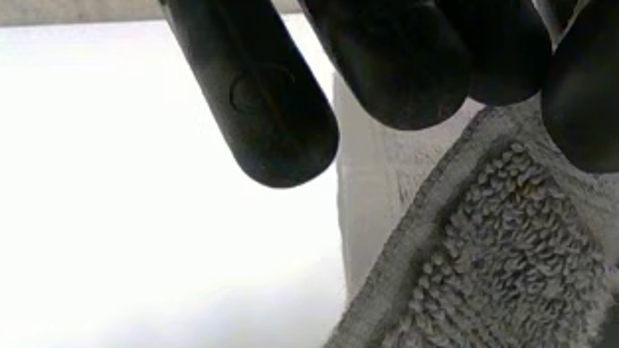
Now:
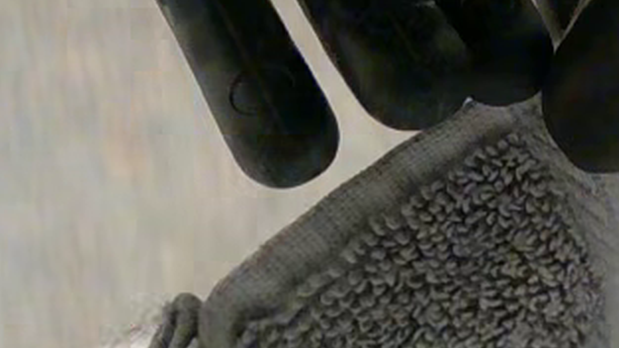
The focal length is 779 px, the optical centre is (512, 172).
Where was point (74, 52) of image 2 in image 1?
out of view
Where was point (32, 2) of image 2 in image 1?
out of view
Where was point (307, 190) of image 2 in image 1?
out of view
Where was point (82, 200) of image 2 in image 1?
out of view
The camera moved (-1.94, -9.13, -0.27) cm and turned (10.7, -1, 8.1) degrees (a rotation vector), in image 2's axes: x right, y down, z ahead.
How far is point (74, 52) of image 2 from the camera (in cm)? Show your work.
Match in image 1: out of view, so can't triangulate
Depth ~ 56.9 cm
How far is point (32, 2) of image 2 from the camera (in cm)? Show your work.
Match in image 1: out of view, so can't triangulate
Depth ~ 55.5 cm
